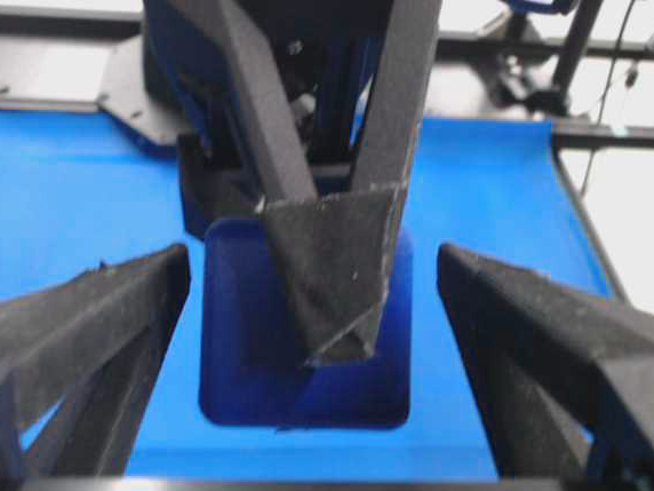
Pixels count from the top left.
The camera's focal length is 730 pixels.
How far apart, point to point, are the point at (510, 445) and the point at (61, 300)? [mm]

about 80 millimeters

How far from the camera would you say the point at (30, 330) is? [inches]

about 4.1 inches

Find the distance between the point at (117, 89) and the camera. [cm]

about 63.4 centimeters

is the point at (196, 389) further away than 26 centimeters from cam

yes

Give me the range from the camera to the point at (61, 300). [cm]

about 11.7 centimeters

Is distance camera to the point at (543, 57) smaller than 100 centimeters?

yes

